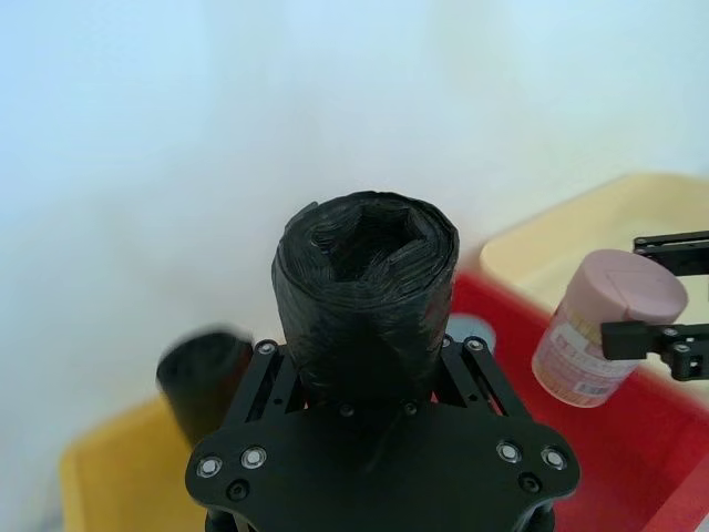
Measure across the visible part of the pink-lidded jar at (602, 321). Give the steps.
Physical span ≈ 8.7 cm
Endpoints: (547, 389), (652, 262)
Span in pixels = sqrt((652 - 547)^2 + (389 - 262)^2) = 165 px
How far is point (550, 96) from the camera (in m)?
0.437
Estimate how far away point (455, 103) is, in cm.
37.1
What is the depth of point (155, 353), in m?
0.294
